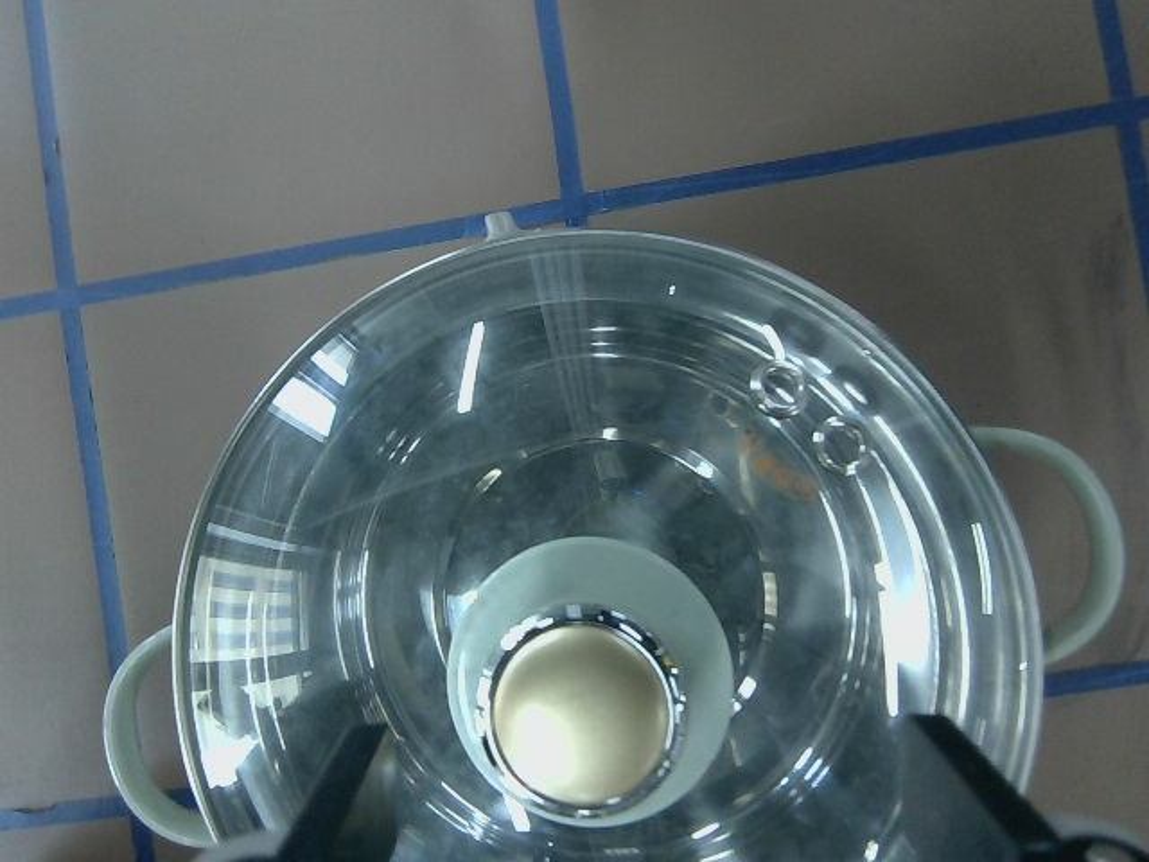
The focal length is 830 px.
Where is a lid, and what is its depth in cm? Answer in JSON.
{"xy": [659, 627], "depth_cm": 18.0}
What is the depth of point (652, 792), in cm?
16.9
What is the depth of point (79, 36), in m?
0.392
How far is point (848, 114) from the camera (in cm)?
36.3
